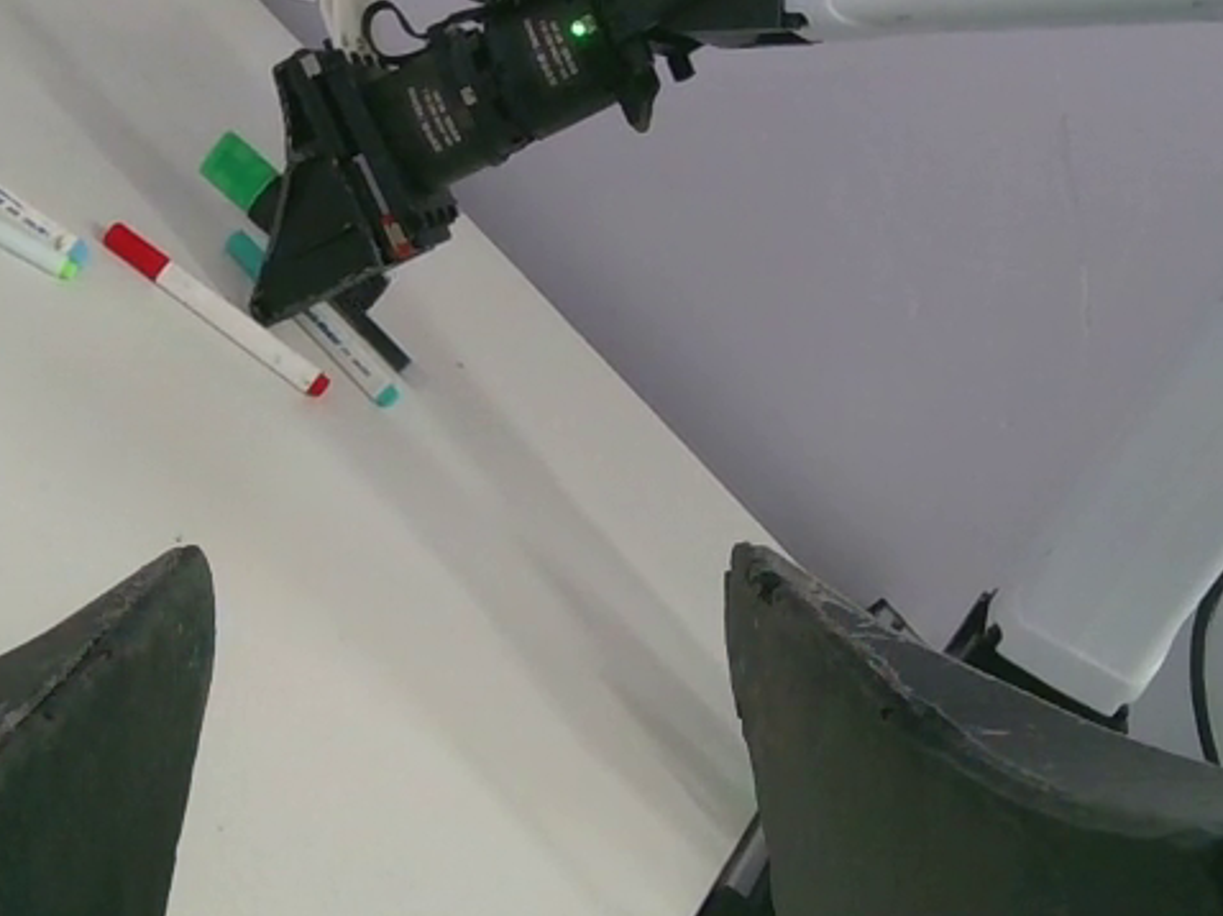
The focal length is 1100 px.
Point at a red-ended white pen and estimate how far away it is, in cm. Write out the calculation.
Location: (126, 241)
Endpoints: (107, 230), (323, 390)
Apparent size = √((323 - 107)² + (390 - 230)²) = 269 px
True size ≈ 12.2 cm
Depth = focal length · true size / apparent size = 1100 · 12.2 / 269 = 49.9 cm
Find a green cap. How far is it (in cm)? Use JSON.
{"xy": [239, 170], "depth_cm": 53.0}
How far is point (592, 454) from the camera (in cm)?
66.7
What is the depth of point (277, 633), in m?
0.401
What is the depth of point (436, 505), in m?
0.524
